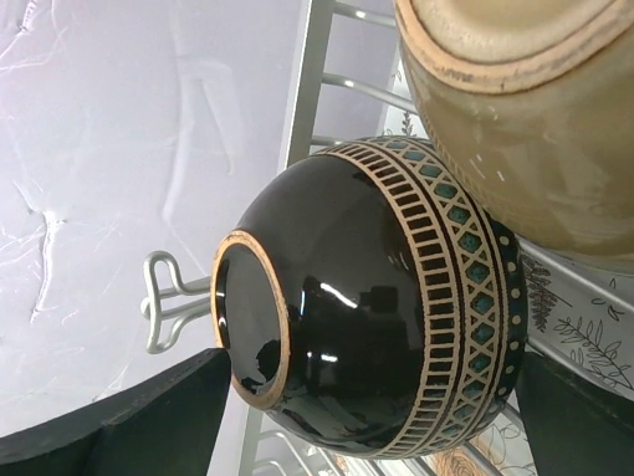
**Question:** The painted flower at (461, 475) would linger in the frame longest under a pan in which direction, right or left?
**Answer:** right

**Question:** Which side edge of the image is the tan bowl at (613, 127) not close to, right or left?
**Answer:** left

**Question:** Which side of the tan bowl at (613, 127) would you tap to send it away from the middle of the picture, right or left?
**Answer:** left

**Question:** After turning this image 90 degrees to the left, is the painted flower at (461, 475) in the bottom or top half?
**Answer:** top

